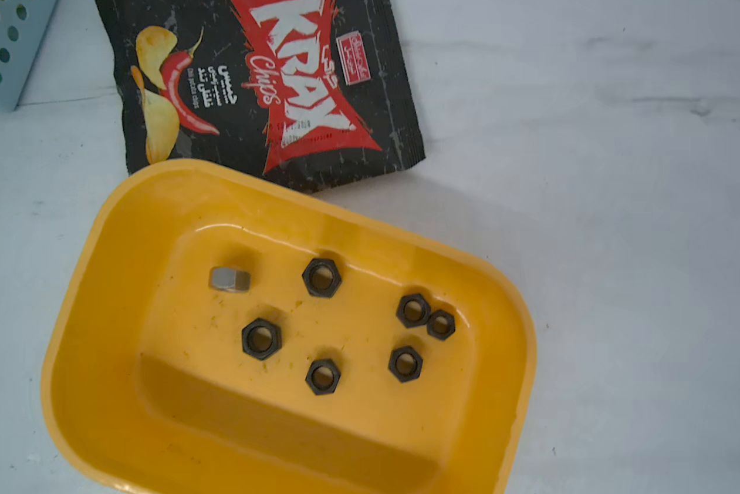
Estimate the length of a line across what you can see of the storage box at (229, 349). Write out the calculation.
Real size ≈ 24.4 cm
Edges: (66, 294), (516, 448)
Size in pixels = sqrt((516 - 66)^2 + (448 - 294)^2) = 476 px
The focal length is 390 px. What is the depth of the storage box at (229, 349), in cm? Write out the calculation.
Distance from the camera = focal length * real size / size in pixels = 390 * 24.4 / 476 = 20.0 cm
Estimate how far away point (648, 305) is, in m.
0.280
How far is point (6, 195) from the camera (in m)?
0.273
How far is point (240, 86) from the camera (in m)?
0.274
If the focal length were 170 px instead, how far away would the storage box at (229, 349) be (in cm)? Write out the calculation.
Distance from the camera = focal length * real size / size in pixels = 170 * 24.4 / 476 = 8.7 cm
